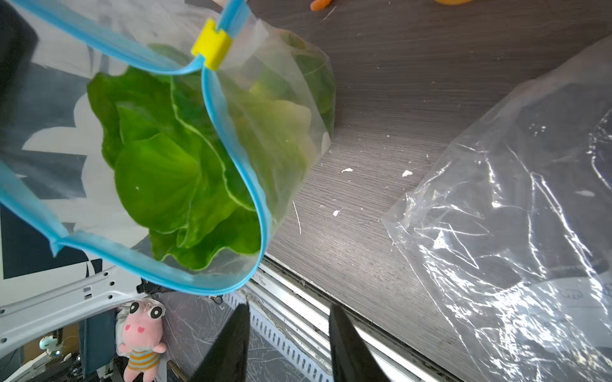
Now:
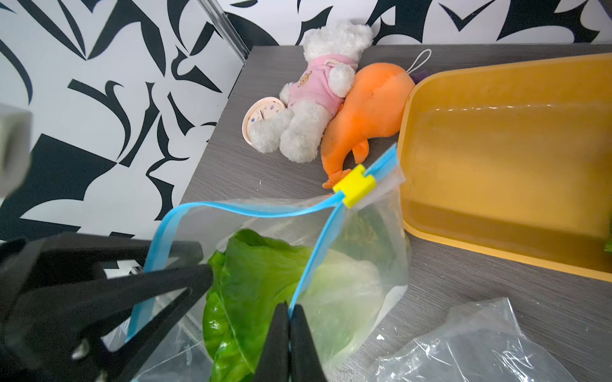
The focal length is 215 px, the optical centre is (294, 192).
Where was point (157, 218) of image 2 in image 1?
hidden
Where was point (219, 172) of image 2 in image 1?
hidden
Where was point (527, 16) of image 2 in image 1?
out of view
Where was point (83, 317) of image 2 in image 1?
moved
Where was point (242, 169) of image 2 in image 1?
hidden
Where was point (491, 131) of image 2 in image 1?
out of view
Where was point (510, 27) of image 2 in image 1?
out of view
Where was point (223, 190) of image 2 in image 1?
hidden
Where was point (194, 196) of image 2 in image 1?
hidden
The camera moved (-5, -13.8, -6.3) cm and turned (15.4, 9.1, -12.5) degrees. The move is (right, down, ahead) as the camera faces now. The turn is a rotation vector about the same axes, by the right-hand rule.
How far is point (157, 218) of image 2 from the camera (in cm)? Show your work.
Match in image 1: hidden, so can't triangulate
Depth by eye ≈ 65.0 cm
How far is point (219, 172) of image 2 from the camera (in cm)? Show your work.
Match in image 1: hidden, so can't triangulate
Depth by eye ≈ 58.7 cm
